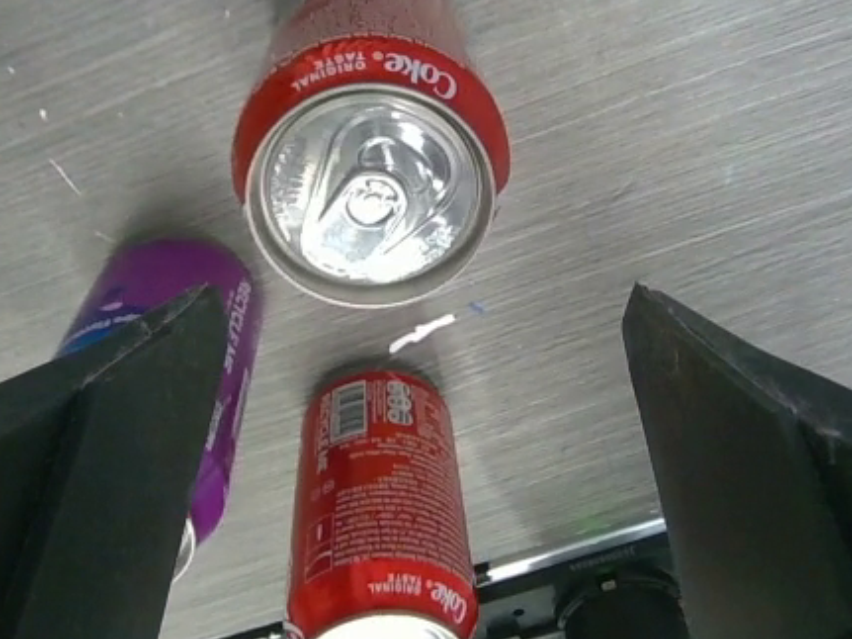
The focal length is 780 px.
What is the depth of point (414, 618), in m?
0.24
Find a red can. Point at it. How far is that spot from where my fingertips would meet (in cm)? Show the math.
Where the fingertips would meet: pixel (422, 304), depth ≈ 14.9 cm
Red can: pixel (380, 598), depth ≈ 23.7 cm
Forward = object depth − fingertip depth = 23.7 − 14.9 = 8.8 cm
Right of the fingertips ≈ -1.4 cm
Down from the fingertips ≈ 10.1 cm
Distance = √(forward² + right² + down²) = √(8.8² + (-1.4)² + 10.1²) = 13.5 cm
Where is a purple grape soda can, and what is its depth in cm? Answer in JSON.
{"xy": [143, 275], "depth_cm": 26.8}
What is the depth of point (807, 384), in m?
0.10
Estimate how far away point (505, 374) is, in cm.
34.3
